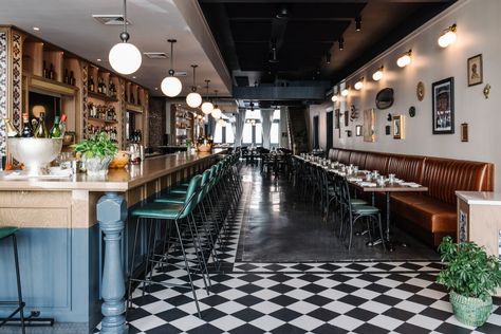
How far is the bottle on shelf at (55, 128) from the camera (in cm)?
360.9
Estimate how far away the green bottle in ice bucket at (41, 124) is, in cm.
348.8
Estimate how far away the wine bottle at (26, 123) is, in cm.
339.5
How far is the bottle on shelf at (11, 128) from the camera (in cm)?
340.2
